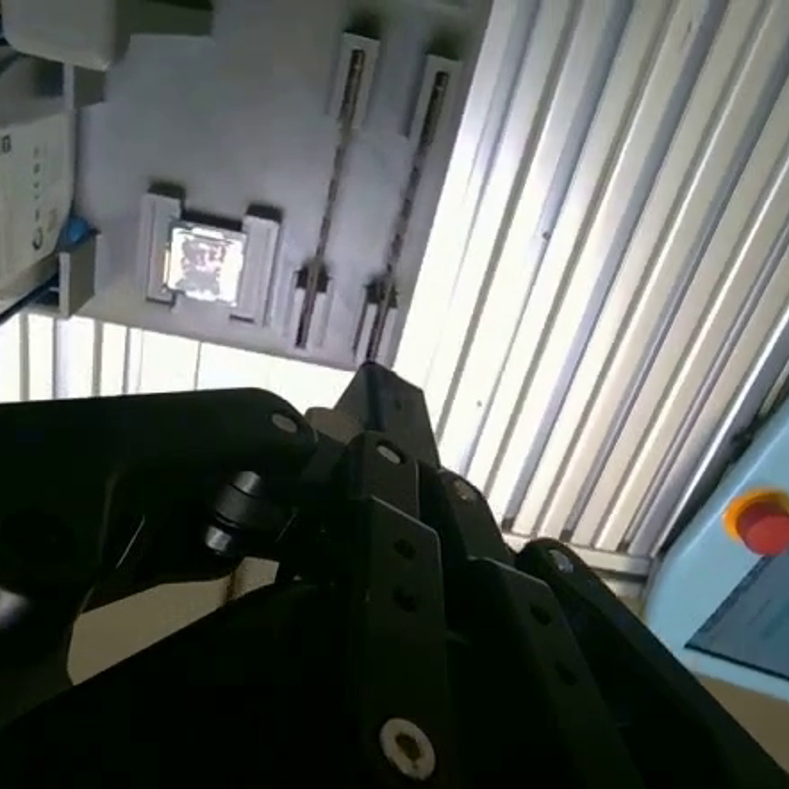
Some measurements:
(1) is the red button over 1.5 cm wide
Solution: Yes.
(2) how far away is the red button from the camera in this shot
Solution: Approx. 38.2 cm.
